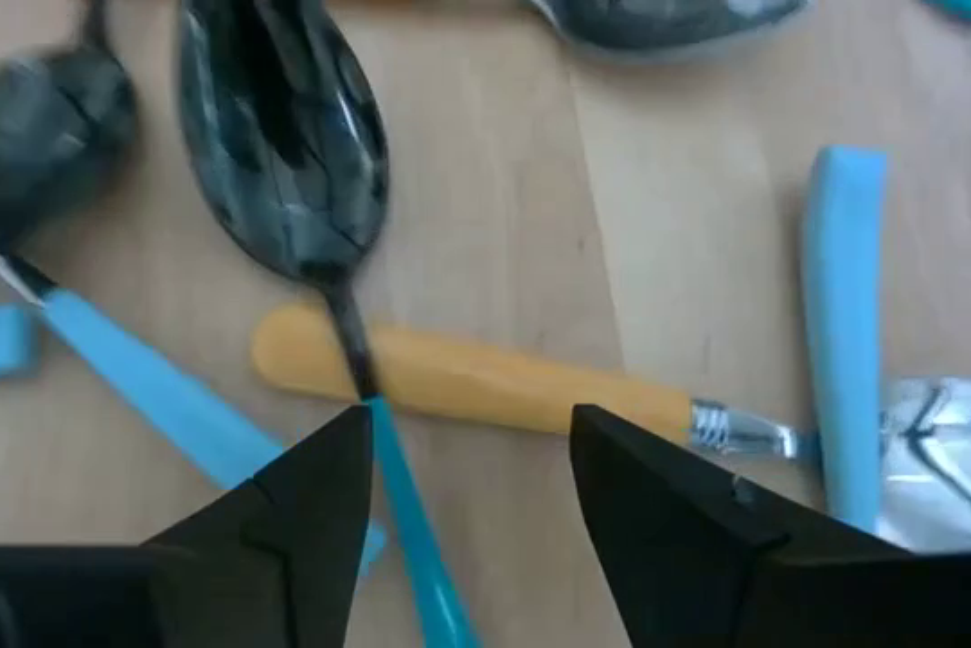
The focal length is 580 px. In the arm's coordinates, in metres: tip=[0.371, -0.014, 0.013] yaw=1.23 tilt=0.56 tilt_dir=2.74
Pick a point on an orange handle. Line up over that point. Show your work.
Orange handle: pixel (486, 382)
Spot straight below the gripper: (460, 427)
Error right in the picture ≈ 0.005 m
Error up in the picture ≈ 0.009 m
Picture right, in the arm's axes = (cos(yaw), sin(yaw)) = (cos(1.23), sin(1.23)) = (0.334, 0.942)
Picture up, in the arm's axes = (-sin(yaw), cos(yaw)) = (-0.942, 0.334)
Move = error right × picture right + error up × picture up = 0.005 × (0.334, 0.942) + 0.009 × (-0.942, 0.334) = (-0.007, 0.008) m
Target = tip + move = (0.371, -0.014) + (-0.007, 0.008) = (0.364, -0.006) m
Length of the move = √((-0.007)² + 0.008²) = 0.011 m
Lined up already (within 0.02 m)? 0.011 < 0.02, so yes
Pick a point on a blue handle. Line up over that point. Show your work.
Blue handle: pixel (410, 510)
Spot straight below the gripper: (460, 427)
Error right in the picture ≈ -0.011 m
Error up in the picture ≈ -0.018 m
Picture right, in the arm's axes = (cos(yaw), sin(yaw)) = (cos(1.23), sin(1.23)) = (0.334, 0.942)
Picture up, in the arm's axes = (-sin(yaw), cos(yaw)) = (-0.942, 0.334)
Move = error right × picture right + error up × picture up = -0.011 × (0.334, 0.942) + (-0.018) × (-0.942, 0.334) = (0.013, -0.016) m
Target = tip + move = (0.371, -0.014) + (0.013, -0.016) = (0.384, -0.030) m
Length of the move = √(0.013² + (-0.016)²) = 0.021 m
Lined up already (within 0.02 m)? 0.021 ≥ 0.02, so no
